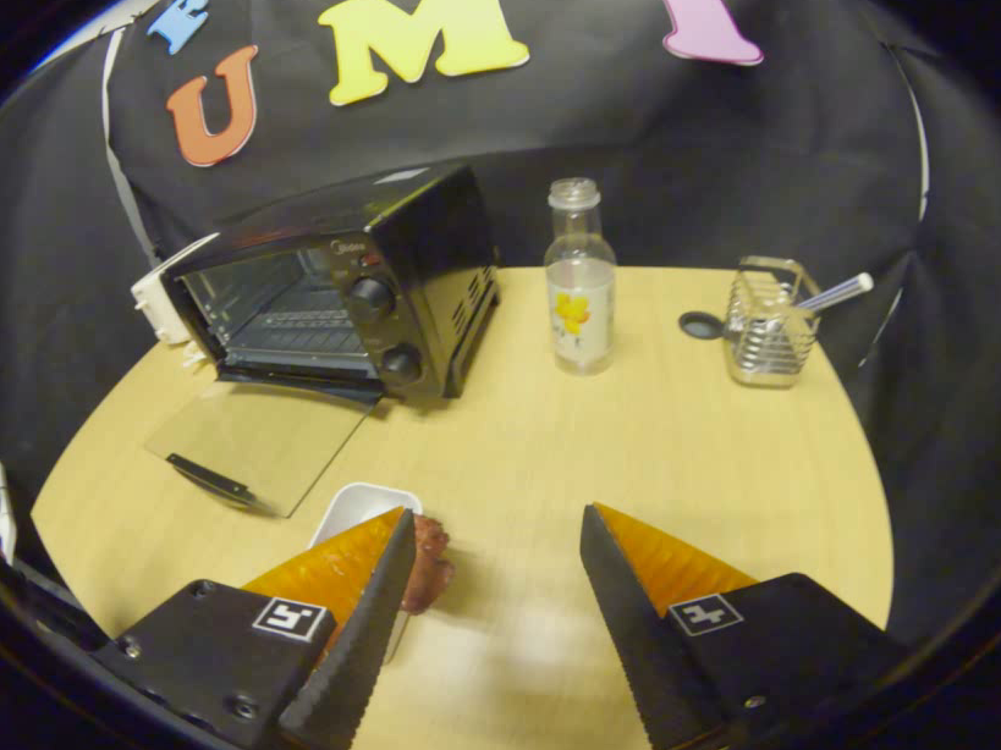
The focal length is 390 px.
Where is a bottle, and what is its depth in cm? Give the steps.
Position in the image: (581, 259)
Endpoints: (546, 276), (614, 276)
Span in pixels = 614 − 546 = 68 px
Real span ≈ 5.6 cm
Distance = focal length × real span ÷ span in pixels = 390 × 5.6 ÷ 68 = 32.1 cm
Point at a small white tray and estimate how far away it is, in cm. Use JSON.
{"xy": [364, 501], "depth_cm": 25.0}
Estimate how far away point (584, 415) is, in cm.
32.5
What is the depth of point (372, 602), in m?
0.081
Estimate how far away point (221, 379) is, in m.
0.423
